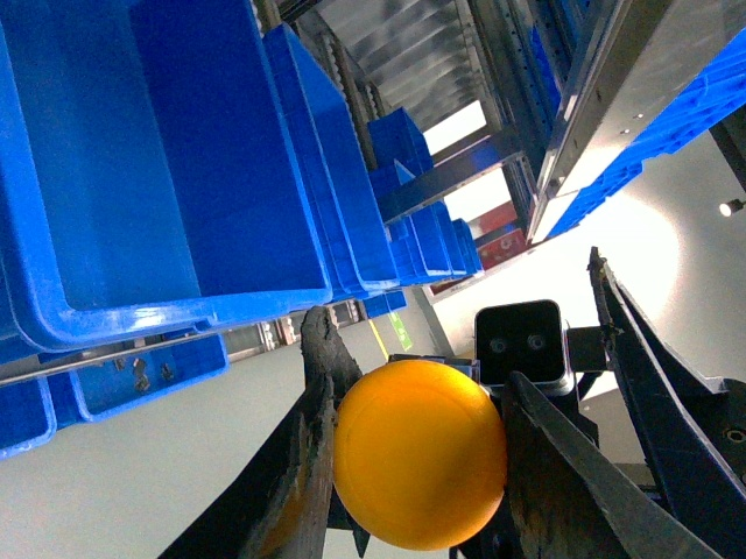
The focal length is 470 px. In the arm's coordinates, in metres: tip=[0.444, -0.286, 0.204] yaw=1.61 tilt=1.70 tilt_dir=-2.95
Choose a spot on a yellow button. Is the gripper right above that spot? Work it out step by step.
Yellow button: at (420, 455)
Spot straight below the gripper: (412, 381)
Error right in the picture ≈ 0.005 m
Error up in the picture ≈ -0.016 m
Picture right, in the arm's axes = (cos(yaw), sin(yaw)) = (cos(1.61), sin(1.61)) = (-0.039, 0.999)
Picture up, in the arm's axes = (-sin(yaw), cos(yaw)) = (-0.999, -0.039)
Move = error right × picture right + error up × picture up = 0.005 × (-0.039, 0.999) + (-0.016) × (-0.999, -0.039) = (0.016, 0.006) m
New position = tip + move = (0.444, -0.286) + (0.016, 0.006) = (0.460, -0.280) m
Length of the move = √(0.016² + 0.006²) = 0.017 m
Lined up (within 0.02 m)? 0.017 < 0.02, so yes
